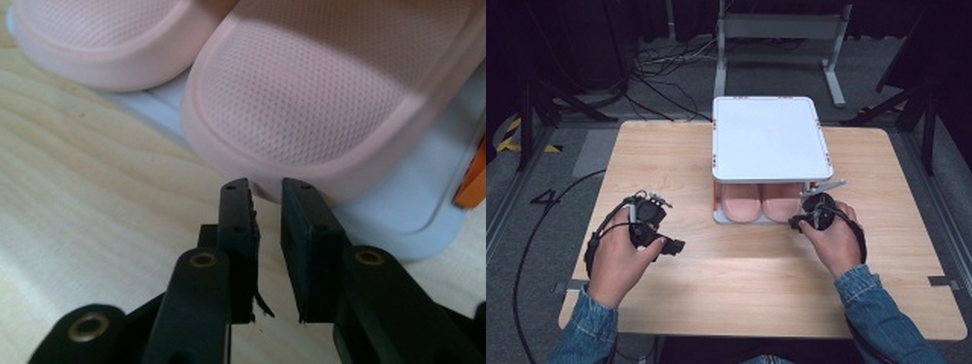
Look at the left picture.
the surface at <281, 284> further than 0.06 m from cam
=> yes
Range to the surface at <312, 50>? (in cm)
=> 11.5 cm
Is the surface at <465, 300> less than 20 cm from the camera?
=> yes
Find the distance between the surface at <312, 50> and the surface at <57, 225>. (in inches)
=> 5.1 in
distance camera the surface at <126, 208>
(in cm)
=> 14.7 cm
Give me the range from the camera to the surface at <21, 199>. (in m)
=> 0.151 m
